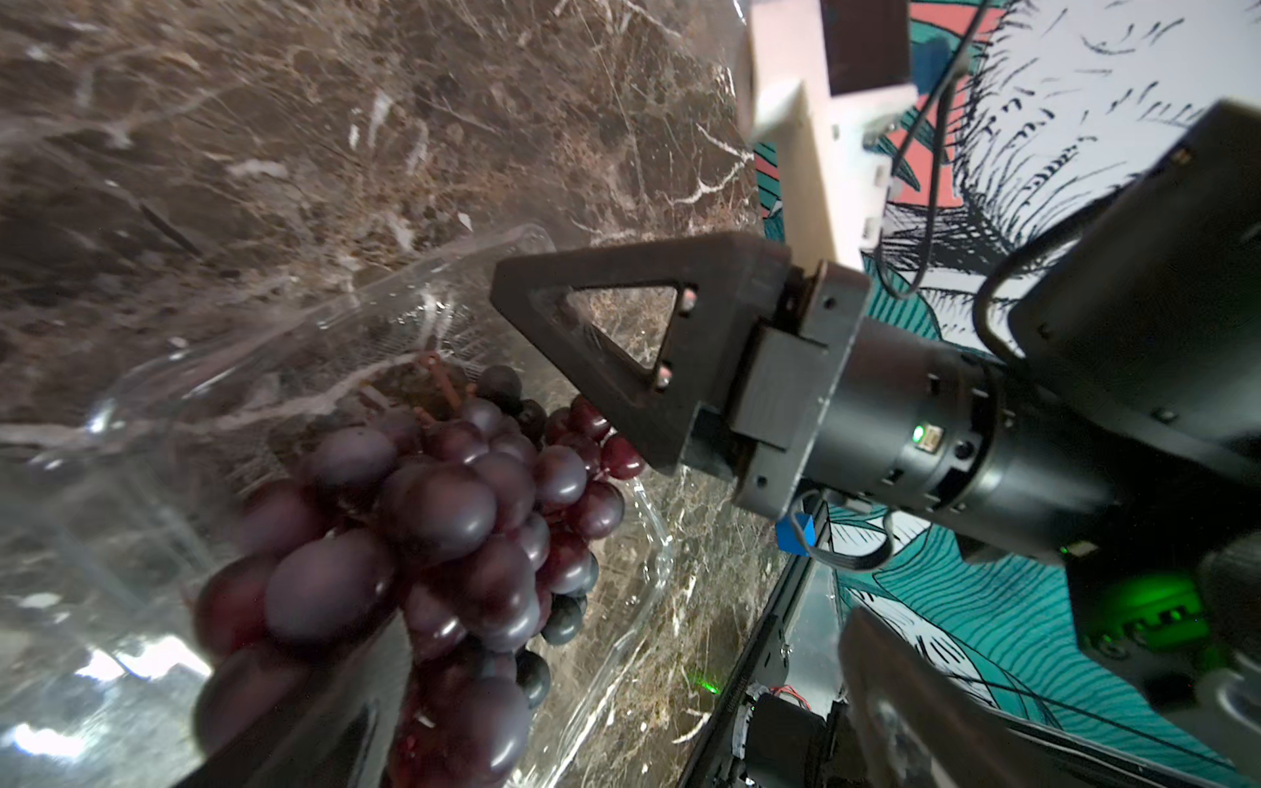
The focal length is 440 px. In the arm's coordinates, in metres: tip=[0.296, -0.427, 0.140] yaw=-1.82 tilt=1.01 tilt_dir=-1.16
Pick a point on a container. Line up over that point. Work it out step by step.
Container: pixel (120, 510)
Going straight down, the gripper lands at: (375, 540)
Gap right in the image ≈ -0.067 m
Gap up in the image ≈ 0.020 m
Image right, in the arm's axes = (cos(yaw), sin(yaw)) = (cos(-1.82), sin(-1.82)) = (-0.247, -0.969)
Image up, in the arm's axes = (-sin(yaw), cos(yaw)) = (0.969, -0.247)
Move = gap right × image right + gap up × image up = -0.067 × (-0.247, -0.969) + 0.020 × (0.969, -0.247) = (0.036, 0.060) m
Target = tip + move = (0.296, -0.427) + (0.036, 0.060) = (0.332, -0.367) m
Distance to move = √(0.036² + 0.060²) = 0.070 m
Lined up already (within 0.02 m)? 0.070 ≥ 0.02, so no
